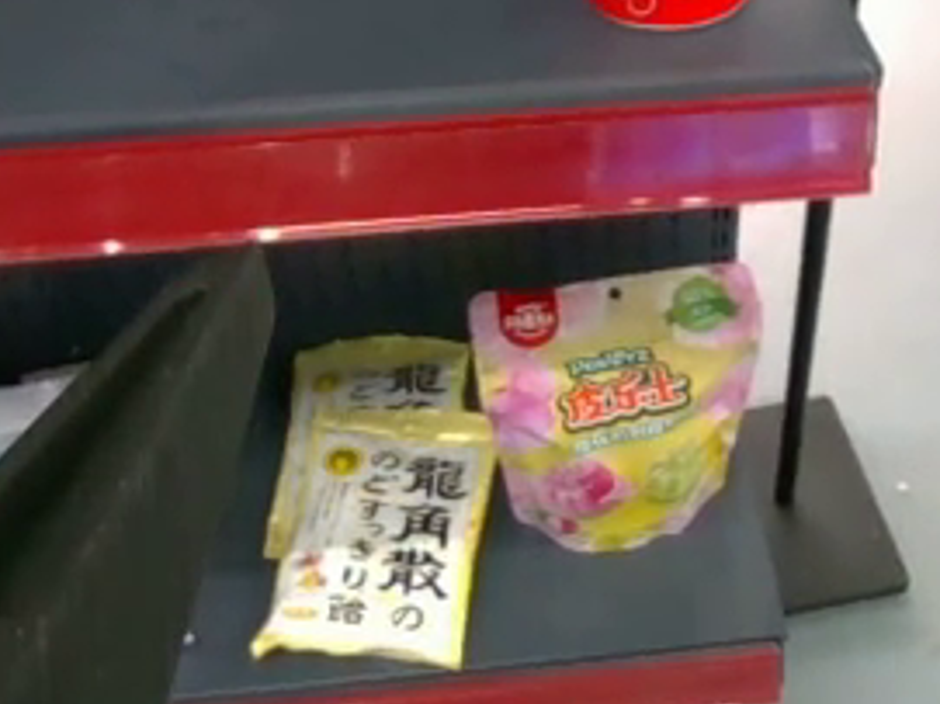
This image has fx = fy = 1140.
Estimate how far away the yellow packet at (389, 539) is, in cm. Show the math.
Physical size ≈ 12.2 cm
Endpoints: (300, 524), (474, 554)
Apparent size = sqrt((474 - 300)^2 + (554 - 524)^2) = 177 px
Distance from the camera = focal length * physical size / apparent size = 1140 * 12.2 / 177 = 78.6 cm
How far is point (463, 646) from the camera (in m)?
0.748
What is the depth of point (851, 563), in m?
1.416
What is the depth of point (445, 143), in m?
0.417
